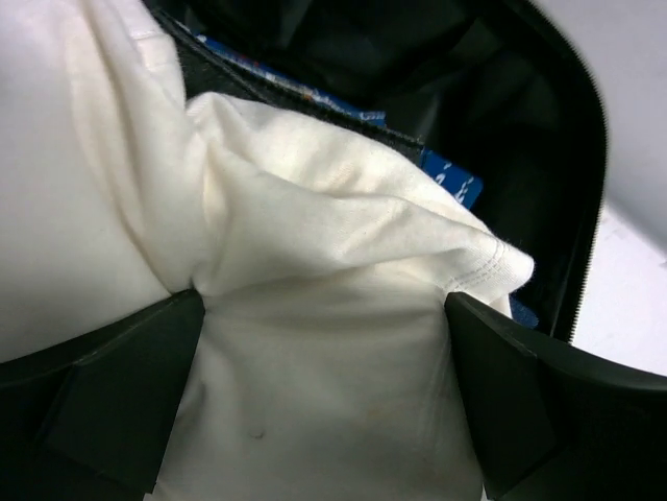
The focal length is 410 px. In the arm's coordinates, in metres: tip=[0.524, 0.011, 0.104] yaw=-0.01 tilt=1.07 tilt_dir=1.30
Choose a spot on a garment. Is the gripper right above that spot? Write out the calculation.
Garment: at (313, 344)
Where the gripper would land: (320, 301)
Offset right in the image ~ -0.010 m
Offset up in the image ~ -0.014 m
Image right, in the arm's axes = (cos(yaw), sin(yaw)) = (cos(-0.01), sin(-0.01)) = (1.000, -0.010)
Image up, in the arm's axes = (-sin(yaw), cos(yaw)) = (0.010, 1.000)
Move = offset right * image right + offset up * image up = -0.010 * (1.000, -0.010) + (-0.014) * (0.010, 1.000) = (-0.010, -0.014) m
Target = tip + move = (0.524, 0.011) + (-0.010, -0.014) = (0.514, -0.003) m
Length of the move = sqrt((-0.010)**2 + (-0.014)**2) = 0.017 m
Lined up (within 0.02 m)? 0.017 < 0.02, so yes
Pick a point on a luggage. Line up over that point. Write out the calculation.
Luggage: at (500, 115)
Where the gripper would land: (320, 301)
Offset right in the image ~ 0.129 m
Offset up in the image ~ 0.109 m
Image right, in the arm's axes = (cos(yaw), sin(yaw)) = (cos(-0.01), sin(-0.01)) = (1.000, -0.010)
Image up, in the arm's axes = (-sin(yaw), cos(yaw)) = (0.010, 1.000)
Move = offset right * image right + offset up * image up = 0.129 * (1.000, -0.010) + 0.109 * (0.010, 1.000) = (0.130, 0.108) m
Target = tip + move = (0.524, 0.011) + (0.130, 0.108) = (0.654, 0.119) m
Length of the move = sqrt(0.130**2 + 0.108**2) = 0.169 m
Lined up before the move (within 0.02 m)? 0.169 >= 0.02, so no
